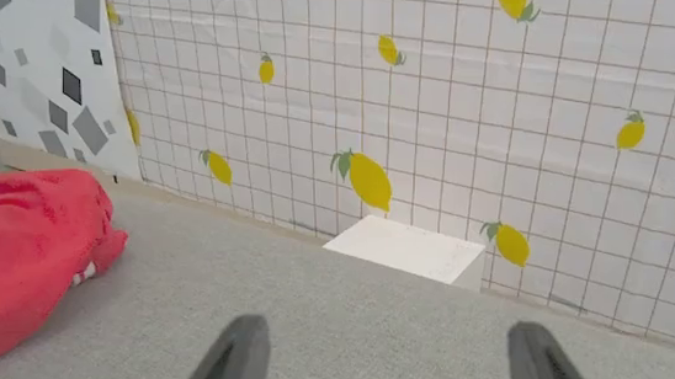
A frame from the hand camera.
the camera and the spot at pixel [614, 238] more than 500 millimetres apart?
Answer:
yes
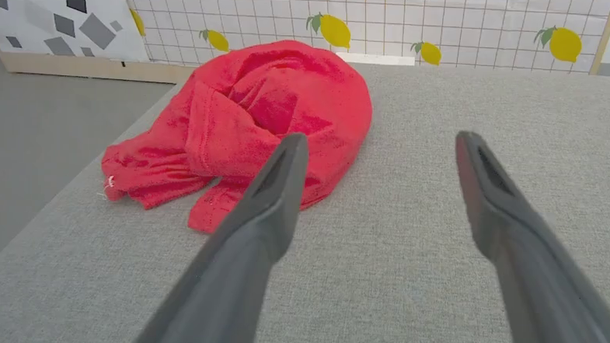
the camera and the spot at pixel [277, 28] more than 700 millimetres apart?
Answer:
yes
